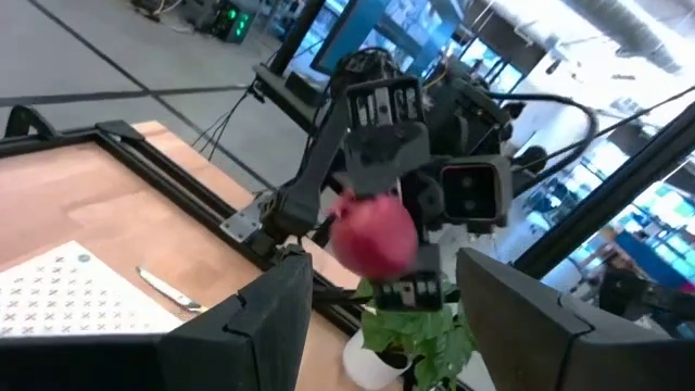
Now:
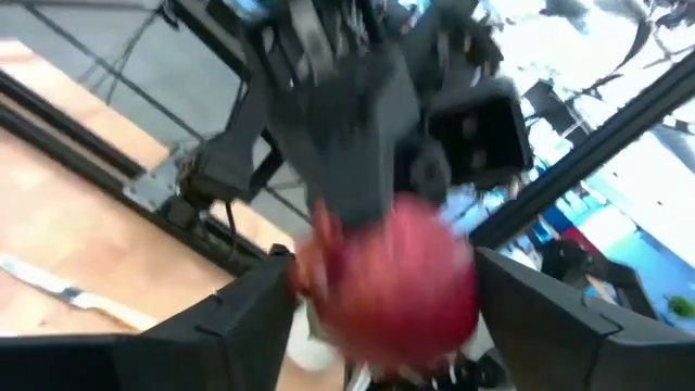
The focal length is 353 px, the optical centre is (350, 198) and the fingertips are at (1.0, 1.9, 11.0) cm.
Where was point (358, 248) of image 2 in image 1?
[358, 207]
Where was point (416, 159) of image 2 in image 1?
[424, 190]
